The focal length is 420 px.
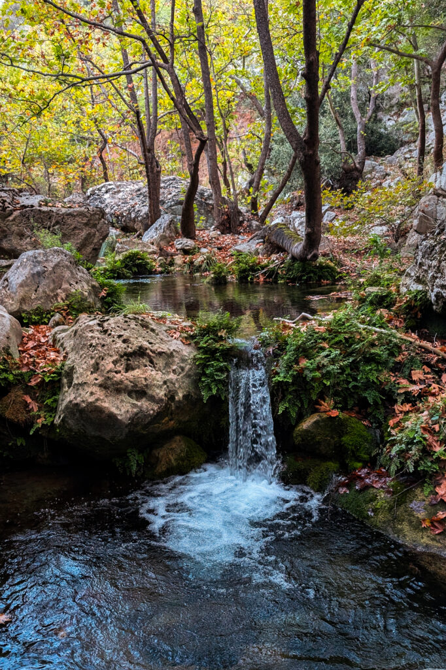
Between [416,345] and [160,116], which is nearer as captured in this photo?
[416,345]

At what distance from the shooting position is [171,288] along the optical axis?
12.1 meters

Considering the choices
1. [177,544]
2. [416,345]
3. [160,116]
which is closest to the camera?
[177,544]

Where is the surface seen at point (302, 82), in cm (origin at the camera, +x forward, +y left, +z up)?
(1914, -364, 1158)

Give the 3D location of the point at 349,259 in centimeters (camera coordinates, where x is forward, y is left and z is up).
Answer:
(1304, -395, 236)

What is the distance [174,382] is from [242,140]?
2858 cm

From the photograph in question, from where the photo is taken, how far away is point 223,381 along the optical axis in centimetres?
579

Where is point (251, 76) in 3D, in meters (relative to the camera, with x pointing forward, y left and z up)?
(18.83, -1.28, 11.63)

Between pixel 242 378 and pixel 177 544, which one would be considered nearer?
pixel 177 544

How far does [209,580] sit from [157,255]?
45.4 feet

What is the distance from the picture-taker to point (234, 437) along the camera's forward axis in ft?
18.8

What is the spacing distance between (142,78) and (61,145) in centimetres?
585

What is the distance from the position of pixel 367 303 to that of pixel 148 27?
9.79 m

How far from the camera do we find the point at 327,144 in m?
21.5

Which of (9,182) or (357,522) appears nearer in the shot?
(357,522)

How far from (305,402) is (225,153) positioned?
714 inches

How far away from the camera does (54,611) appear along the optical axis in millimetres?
3520

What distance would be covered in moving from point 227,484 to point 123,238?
15756 mm

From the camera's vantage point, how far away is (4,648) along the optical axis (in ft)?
10.5

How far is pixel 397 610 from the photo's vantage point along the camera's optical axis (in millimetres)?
3369

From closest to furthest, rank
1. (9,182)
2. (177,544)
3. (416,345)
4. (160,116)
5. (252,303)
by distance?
(177,544)
(416,345)
(252,303)
(160,116)
(9,182)

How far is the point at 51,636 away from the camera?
10.8 feet

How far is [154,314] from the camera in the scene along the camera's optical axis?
280 inches
